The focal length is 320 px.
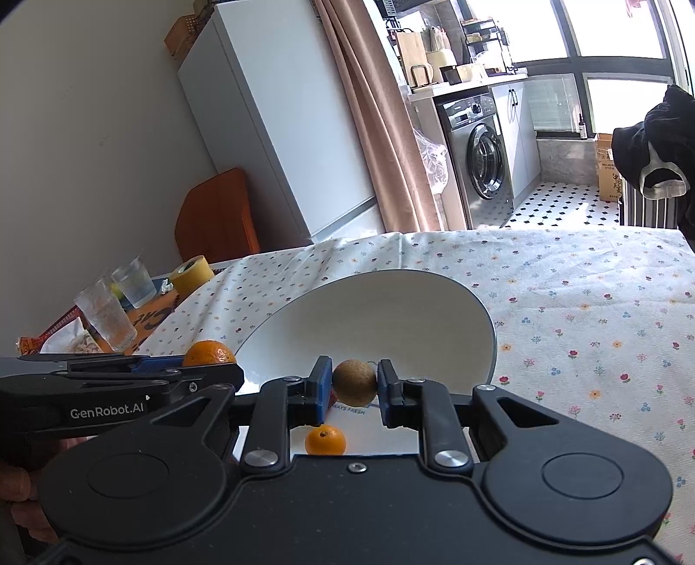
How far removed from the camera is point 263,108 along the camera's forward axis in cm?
84.6

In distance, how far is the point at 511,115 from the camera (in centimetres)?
178.8

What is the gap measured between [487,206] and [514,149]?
1.924 feet

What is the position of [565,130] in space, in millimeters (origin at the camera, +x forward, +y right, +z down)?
(1974, 1679, -1268)

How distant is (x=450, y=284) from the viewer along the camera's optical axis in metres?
0.25

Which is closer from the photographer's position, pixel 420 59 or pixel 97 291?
pixel 97 291

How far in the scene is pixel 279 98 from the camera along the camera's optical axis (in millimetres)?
870

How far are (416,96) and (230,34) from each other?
34.67 inches

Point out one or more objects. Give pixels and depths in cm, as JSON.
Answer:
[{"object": "fridge", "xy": [278, 126], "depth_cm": 89.3}]

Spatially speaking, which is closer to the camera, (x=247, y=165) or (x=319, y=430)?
(x=319, y=430)

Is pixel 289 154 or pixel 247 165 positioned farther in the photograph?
pixel 247 165

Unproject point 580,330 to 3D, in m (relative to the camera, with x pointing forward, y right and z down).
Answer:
(0.206, 0.174, 0.032)

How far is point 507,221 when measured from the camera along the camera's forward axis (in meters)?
1.88

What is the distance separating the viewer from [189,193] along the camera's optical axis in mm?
1216

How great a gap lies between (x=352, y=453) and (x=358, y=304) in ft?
0.46

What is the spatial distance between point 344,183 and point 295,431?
1.00 metres

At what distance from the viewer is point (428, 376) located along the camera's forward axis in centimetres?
22.2

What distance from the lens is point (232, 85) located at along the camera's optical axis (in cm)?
83.9
